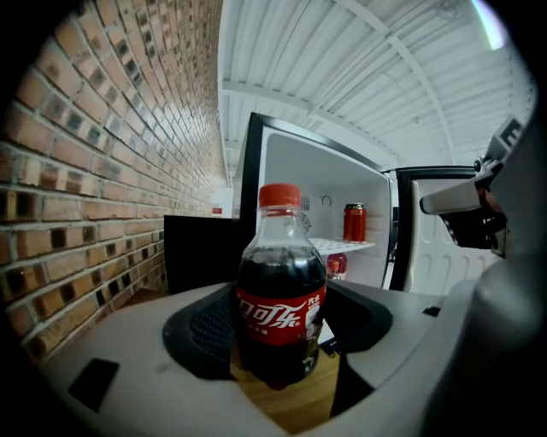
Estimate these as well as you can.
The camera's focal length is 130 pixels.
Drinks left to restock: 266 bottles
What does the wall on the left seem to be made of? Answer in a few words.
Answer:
Bricks with mortar
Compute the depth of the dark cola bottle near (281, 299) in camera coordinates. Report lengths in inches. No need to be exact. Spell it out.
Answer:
three inches
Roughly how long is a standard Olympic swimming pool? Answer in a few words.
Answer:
50 metres
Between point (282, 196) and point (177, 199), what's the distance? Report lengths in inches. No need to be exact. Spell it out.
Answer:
thirty-six inches
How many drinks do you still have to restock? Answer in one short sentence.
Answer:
There are 266 bottles left to restock.
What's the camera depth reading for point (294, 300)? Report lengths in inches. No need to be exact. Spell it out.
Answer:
three inches
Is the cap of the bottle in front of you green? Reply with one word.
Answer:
No
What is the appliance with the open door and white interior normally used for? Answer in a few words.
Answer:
Keeping food and drinks cold
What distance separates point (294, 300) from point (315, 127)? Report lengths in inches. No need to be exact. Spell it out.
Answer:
one hundred one inches
